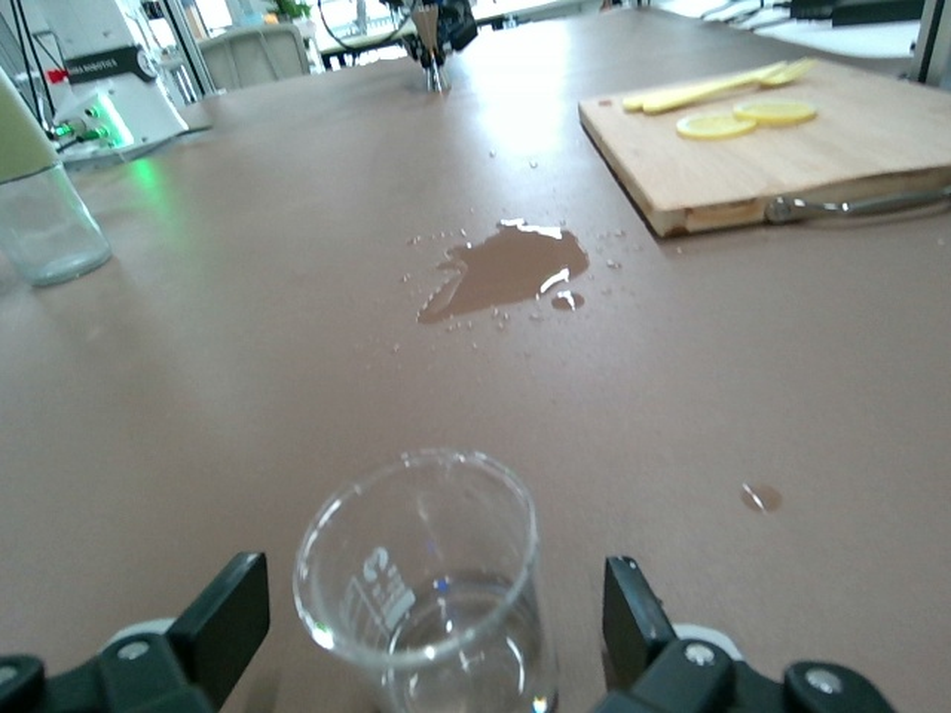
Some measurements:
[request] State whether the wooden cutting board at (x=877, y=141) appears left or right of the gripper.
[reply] right
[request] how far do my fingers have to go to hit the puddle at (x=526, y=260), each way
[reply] right 4.1 centimeters, up 9.7 centimeters, forward 19.5 centimeters
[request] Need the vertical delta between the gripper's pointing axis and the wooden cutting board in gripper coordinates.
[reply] up 17.2 centimeters
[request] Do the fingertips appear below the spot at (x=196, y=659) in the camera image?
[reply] no
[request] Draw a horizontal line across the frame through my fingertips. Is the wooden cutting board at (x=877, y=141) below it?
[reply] no
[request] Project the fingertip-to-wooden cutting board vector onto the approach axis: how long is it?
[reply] ~21.2 centimeters
